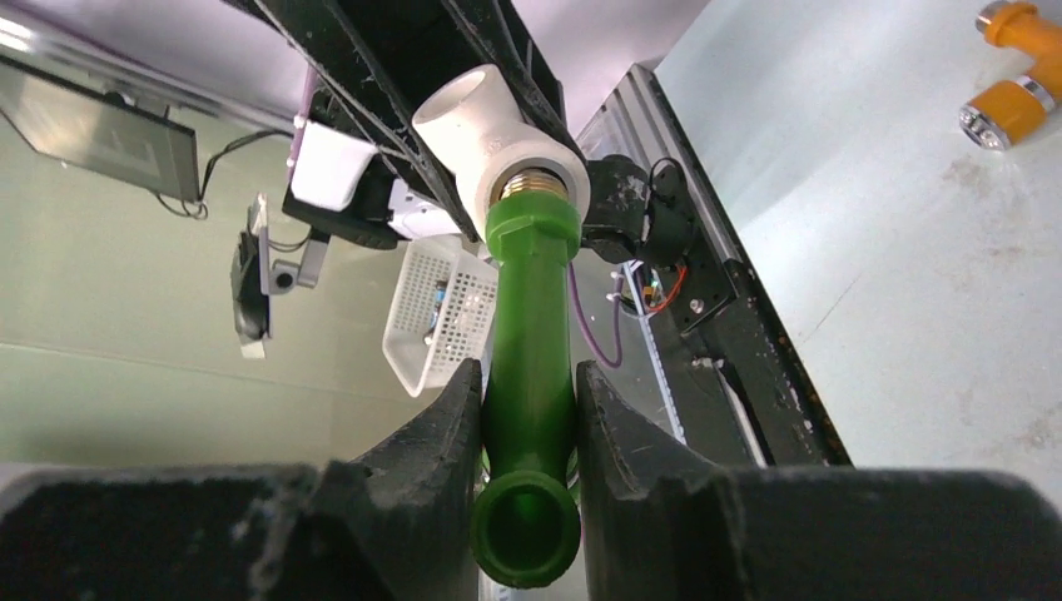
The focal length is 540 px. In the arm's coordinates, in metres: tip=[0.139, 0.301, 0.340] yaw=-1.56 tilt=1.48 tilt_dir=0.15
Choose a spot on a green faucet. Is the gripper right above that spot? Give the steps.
Green faucet: at (529, 363)
Where the gripper would land: (1010, 487)
Gap right in the picture ≈ 0.021 m (measured parallel to the ground, though from here the point appears left of the landing spot)
Gap up in the picture ≈ -0.009 m (measured parallel to the ground, though from here the point appears above the landing spot)
Picture right, in the arm's axes = (cos(yaw), sin(yaw)) = (cos(-1.56), sin(-1.56)) = (0.011, -1.000)
Picture up, in the arm's axes = (-sin(yaw), cos(yaw)) = (1.000, 0.011)
Move = gap right × picture right + gap up × picture up = 0.021 × (0.011, -1.000) + (-0.009) × (1.000, 0.011) = (-0.009, -0.021) m
New position = tip + move = (0.139, 0.301) + (-0.009, -0.021) = (0.130, 0.280) m
Length of the move = √((-0.009)² + (-0.021)²) = 0.023 m
Lined up (within 0.02 m)? 0.023 ≥ 0.02, so no
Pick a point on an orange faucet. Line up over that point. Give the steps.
Orange faucet: at (1010, 109)
Where the gripper would land: (1010, 487)
Gap right in the picture ≈ 0.090 m
Gap up in the picture ≈ 0.202 m
Picture right, in the arm's axes = (cos(yaw), sin(yaw)) = (cos(-1.56), sin(-1.56)) = (0.011, -1.000)
Picture up, in the arm's axes = (-sin(yaw), cos(yaw)) = (1.000, 0.011)
Move = gap right × picture right + gap up × picture up = 0.090 × (0.011, -1.000) + 0.202 × (1.000, 0.011) = (0.203, -0.088) m
New position = tip + move = (0.139, 0.301) + (0.203, -0.088) = (0.342, 0.213) m
Length of the move = √(0.203² + (-0.088)²) = 0.221 m
Lined up to begin with (within 0.02 m)? 0.221 ≥ 0.02, so no
